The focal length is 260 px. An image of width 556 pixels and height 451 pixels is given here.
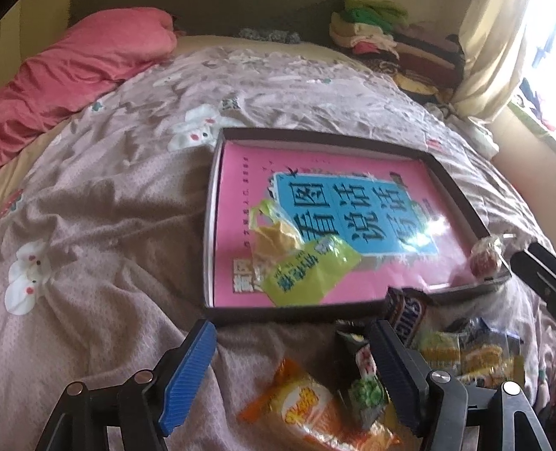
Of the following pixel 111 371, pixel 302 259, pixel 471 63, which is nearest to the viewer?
pixel 111 371

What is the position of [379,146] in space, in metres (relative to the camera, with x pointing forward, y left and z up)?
(0.331, -0.136, 0.113)

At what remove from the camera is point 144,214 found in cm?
21.4

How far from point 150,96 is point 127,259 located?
0.408m

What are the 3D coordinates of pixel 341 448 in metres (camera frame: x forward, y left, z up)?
(0.101, -0.033, -0.120)

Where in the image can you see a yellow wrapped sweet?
[273, 236]

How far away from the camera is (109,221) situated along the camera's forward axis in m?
0.208

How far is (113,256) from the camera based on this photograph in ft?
0.636

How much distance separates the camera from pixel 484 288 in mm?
189

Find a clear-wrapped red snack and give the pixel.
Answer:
(485, 257)

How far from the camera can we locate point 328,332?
166mm

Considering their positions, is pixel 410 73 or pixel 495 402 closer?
pixel 495 402

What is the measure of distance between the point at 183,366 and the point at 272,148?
28.0 centimetres

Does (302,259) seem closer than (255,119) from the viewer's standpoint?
Yes

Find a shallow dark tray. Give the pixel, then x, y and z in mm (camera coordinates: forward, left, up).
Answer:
(283, 313), at (155, -3, -54)

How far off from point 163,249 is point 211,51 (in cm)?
84.4

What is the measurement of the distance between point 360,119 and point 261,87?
0.716 feet

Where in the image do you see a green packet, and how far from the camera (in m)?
(313, 270), 0.189 m

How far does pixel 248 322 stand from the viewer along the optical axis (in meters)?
0.159

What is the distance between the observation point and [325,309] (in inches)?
6.20

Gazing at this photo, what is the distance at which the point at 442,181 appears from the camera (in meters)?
0.314

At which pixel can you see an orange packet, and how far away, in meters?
(325,422), 0.115 meters
